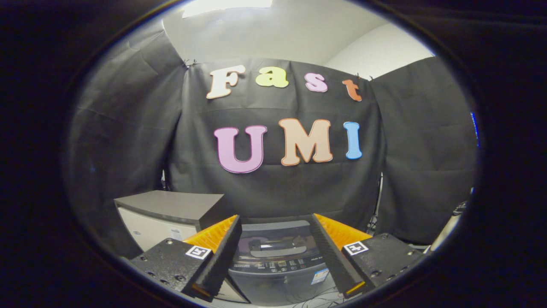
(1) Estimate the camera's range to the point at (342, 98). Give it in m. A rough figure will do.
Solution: 0.87 meters
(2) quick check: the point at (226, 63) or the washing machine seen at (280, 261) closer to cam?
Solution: the washing machine seen at (280, 261)
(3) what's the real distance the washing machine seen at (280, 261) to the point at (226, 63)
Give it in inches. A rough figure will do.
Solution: 54 inches
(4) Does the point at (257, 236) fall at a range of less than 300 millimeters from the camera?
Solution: no
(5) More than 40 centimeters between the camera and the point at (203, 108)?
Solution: yes
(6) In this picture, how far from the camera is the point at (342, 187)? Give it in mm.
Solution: 834 millimeters
